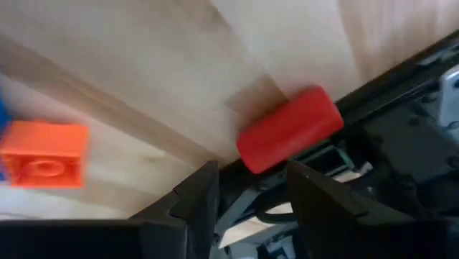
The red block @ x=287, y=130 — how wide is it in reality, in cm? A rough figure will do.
~3 cm
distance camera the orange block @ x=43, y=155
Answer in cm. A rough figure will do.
~11 cm
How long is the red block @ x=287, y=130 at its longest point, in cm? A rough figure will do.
~6 cm
